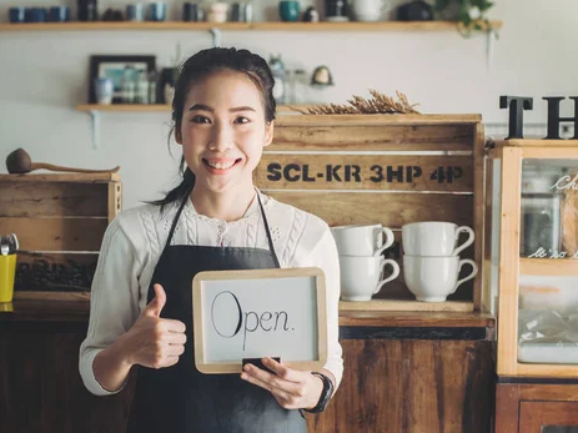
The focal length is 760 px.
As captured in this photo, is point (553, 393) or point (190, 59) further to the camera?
point (553, 393)

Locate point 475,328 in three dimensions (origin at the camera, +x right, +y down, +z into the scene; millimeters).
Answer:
(447, 270, 1848)

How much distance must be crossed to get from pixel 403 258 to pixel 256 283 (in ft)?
2.38

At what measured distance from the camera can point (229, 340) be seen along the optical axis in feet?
4.45

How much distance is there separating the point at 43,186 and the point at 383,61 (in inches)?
106

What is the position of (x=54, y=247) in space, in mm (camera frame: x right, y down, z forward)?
(-685, 91, 2210)

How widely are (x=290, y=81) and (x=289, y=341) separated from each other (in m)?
3.23

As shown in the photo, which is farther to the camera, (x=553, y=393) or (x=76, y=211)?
(x=76, y=211)

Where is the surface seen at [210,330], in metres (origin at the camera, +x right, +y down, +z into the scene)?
(-0.14, 0.20, 1.36)

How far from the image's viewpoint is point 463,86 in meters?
4.45

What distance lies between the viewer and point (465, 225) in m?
2.08

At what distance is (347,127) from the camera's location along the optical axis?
2075 mm

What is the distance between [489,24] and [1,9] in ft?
9.45

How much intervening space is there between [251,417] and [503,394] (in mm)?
704

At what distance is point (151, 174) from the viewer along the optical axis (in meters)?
4.53

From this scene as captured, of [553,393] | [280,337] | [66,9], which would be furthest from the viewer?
[66,9]

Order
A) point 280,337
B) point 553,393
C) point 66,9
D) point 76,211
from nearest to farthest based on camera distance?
point 280,337 < point 553,393 < point 76,211 < point 66,9

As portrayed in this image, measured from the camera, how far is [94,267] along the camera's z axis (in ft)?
7.20

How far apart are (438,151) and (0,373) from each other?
128 centimetres

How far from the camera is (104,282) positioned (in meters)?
1.41

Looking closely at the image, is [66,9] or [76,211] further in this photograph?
[66,9]

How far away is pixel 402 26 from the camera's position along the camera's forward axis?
4.27 metres

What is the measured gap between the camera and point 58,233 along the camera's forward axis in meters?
2.21
